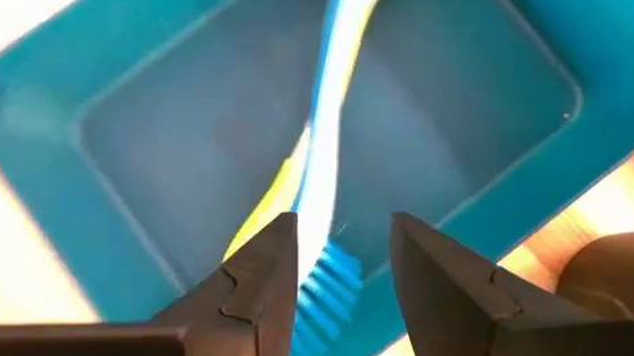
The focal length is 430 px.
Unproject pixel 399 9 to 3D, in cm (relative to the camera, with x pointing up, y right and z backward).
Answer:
(9.2, 4.5, -23.2)

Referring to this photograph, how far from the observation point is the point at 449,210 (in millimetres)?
229

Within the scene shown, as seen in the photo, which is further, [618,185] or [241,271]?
[618,185]

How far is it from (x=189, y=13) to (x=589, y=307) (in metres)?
0.24

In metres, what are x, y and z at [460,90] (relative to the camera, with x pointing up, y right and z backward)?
(0.047, 0.077, -0.231)

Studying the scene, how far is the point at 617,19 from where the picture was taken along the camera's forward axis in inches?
7.64

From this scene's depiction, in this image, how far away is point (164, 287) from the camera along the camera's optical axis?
225 millimetres

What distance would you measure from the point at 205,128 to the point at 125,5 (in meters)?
0.07

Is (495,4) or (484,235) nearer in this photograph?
(484,235)

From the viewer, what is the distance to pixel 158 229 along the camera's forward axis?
0.753ft

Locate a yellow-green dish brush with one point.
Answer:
(266, 203)

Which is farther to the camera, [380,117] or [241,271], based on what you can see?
[380,117]

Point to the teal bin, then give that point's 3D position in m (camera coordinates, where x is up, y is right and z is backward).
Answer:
(620, 63), at (0.055, 0.144, -0.204)

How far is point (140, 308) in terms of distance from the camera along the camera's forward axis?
0.656 feet

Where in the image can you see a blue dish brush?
[334, 129]

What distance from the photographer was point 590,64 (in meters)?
0.22

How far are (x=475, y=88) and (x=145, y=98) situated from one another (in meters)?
0.18

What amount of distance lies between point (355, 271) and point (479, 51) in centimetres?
13.5

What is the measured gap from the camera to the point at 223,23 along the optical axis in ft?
0.77

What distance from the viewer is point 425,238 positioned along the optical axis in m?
0.09
